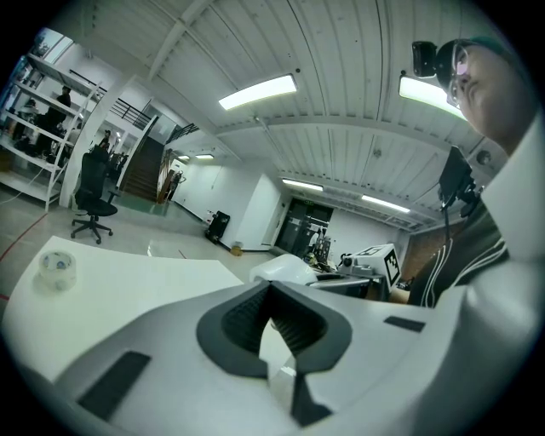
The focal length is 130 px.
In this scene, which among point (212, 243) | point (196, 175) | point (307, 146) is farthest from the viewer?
point (196, 175)

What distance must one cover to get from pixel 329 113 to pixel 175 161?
5.23 metres

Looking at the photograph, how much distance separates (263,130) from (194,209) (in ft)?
10.23

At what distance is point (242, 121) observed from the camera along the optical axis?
1979 mm

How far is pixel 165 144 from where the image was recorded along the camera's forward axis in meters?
4.33

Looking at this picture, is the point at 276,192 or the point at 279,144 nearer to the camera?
the point at 279,144

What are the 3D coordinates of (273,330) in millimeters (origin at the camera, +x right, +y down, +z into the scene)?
(5, 346, 316)

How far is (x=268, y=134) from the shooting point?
206.5 cm

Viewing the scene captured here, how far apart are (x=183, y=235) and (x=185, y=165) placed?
336.1 cm

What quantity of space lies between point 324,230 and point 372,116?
10.355 feet

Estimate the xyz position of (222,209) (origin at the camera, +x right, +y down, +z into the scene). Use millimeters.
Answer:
(-1304, -199, 3254)

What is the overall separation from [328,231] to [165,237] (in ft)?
13.71

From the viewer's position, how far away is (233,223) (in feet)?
9.97

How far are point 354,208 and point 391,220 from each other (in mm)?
1166

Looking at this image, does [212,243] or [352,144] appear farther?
[212,243]

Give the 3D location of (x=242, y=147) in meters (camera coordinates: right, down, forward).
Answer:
(-0.746, -1.740, 2.929)

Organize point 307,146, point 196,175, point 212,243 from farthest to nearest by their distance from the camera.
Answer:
1. point 196,175
2. point 212,243
3. point 307,146

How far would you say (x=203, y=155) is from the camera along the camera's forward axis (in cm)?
349.0

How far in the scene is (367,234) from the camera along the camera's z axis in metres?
3.34

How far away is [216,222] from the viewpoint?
312.5cm

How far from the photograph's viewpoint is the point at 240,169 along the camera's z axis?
330.5cm

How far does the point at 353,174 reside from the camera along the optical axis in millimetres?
2302

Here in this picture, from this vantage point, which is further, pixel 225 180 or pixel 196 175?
pixel 196 175
